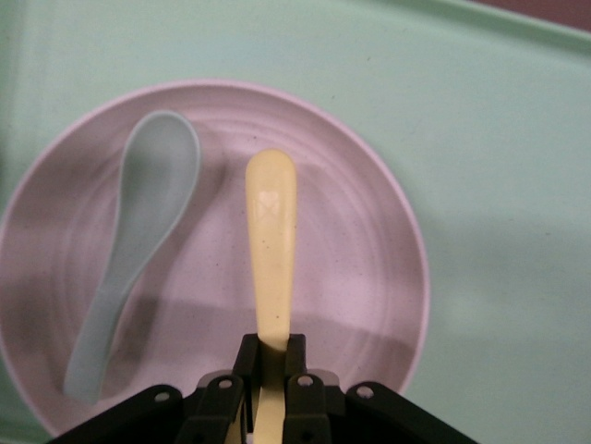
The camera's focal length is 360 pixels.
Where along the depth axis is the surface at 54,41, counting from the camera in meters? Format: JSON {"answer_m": 0.172}
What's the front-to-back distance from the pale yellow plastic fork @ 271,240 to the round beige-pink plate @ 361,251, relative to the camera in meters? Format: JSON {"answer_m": 0.046}
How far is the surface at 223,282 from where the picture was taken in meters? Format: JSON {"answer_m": 0.184}
